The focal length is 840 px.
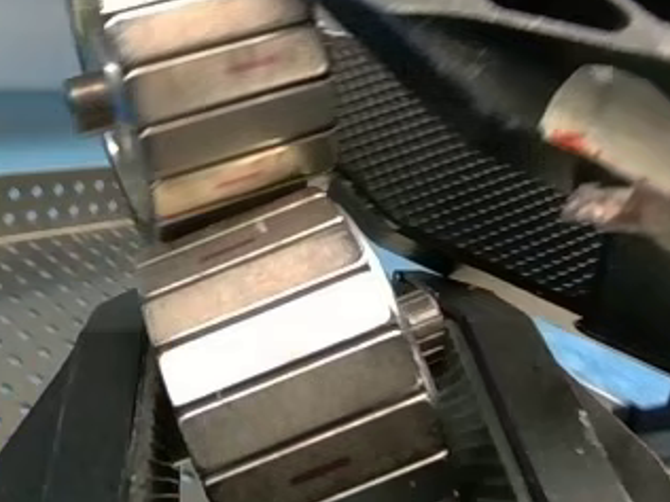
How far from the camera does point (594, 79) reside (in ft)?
0.23

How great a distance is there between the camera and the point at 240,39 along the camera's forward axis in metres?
0.08

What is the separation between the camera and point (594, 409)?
0.07 metres

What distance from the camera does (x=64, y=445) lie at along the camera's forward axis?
6.7cm

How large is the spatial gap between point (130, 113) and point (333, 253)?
25 mm

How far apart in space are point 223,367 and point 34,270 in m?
0.37

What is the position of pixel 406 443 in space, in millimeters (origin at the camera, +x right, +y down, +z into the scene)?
(6, 17, 77)

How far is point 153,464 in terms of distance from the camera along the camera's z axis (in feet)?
0.23

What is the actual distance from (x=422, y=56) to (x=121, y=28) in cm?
3.0

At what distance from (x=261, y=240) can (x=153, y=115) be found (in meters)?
0.02

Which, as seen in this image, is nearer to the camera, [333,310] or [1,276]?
[333,310]

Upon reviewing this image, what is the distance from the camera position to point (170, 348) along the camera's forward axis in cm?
7.6

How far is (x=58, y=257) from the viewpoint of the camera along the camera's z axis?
17.21 inches

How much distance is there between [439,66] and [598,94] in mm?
13

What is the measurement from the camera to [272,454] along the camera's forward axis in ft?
0.24

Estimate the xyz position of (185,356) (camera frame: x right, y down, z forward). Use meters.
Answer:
(-0.014, 0.010, 0.075)

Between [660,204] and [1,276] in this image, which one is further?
[1,276]

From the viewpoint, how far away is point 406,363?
0.252ft

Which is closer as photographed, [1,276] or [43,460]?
[43,460]

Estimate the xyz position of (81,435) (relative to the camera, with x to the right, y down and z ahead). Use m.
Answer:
(-0.021, 0.015, 0.069)

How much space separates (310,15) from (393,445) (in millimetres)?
42
